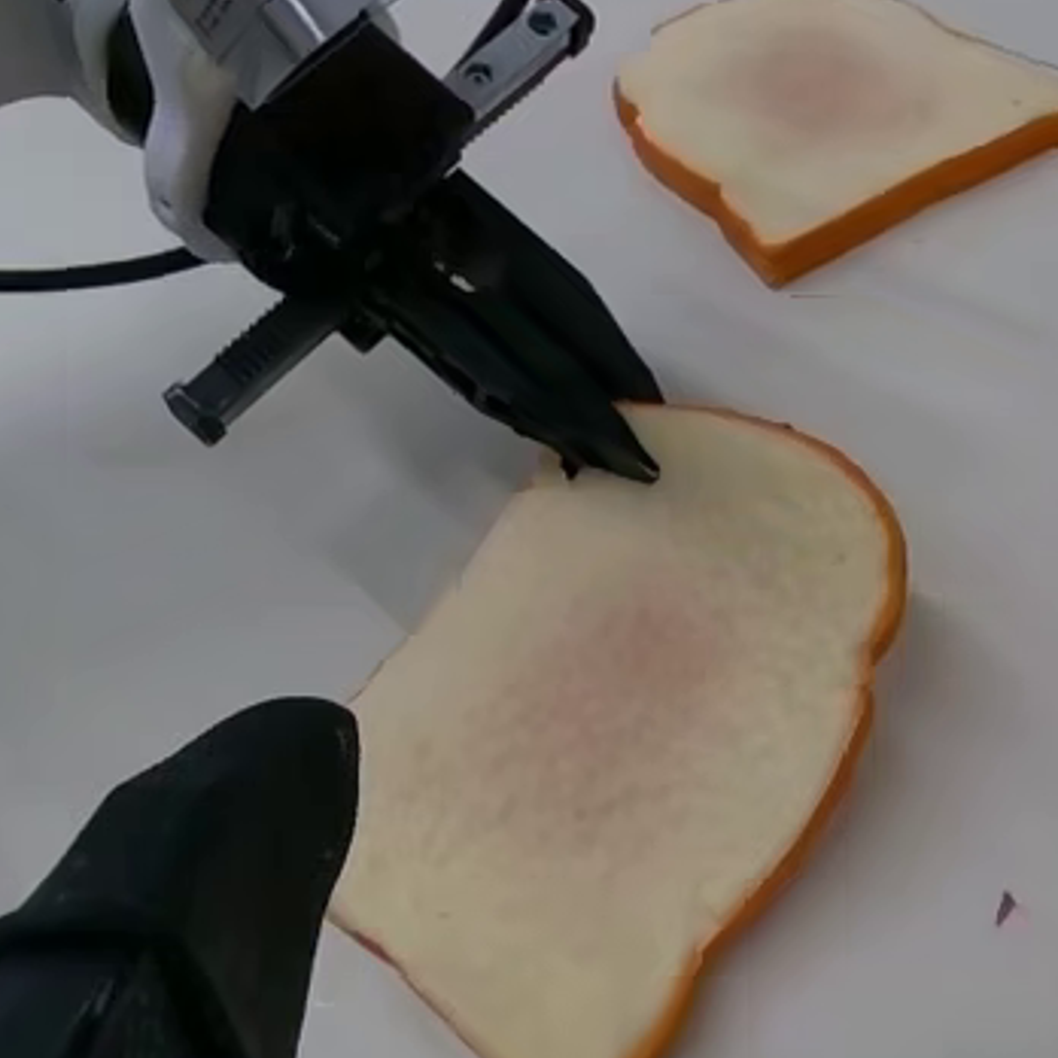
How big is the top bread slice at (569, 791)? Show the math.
Actual size: about 14.4 cm
Edge pixels: (426, 995), (817, 441)
Size in the image = sqrt((817 - 426)^2 + (995 - 441)^2) = 678 px
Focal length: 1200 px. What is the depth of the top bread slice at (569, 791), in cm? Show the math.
Distance from the camera = focal length * actual size / size in the image = 1200 * 14.4 / 678 = 25.5 cm
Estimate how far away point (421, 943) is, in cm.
23.0
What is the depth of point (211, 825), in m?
0.076
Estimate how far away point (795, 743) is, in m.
0.231
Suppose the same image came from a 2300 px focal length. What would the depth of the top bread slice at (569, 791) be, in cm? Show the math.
Distance from the camera = focal length * actual size / size in the image = 2300 * 14.4 / 678 = 48.8 cm
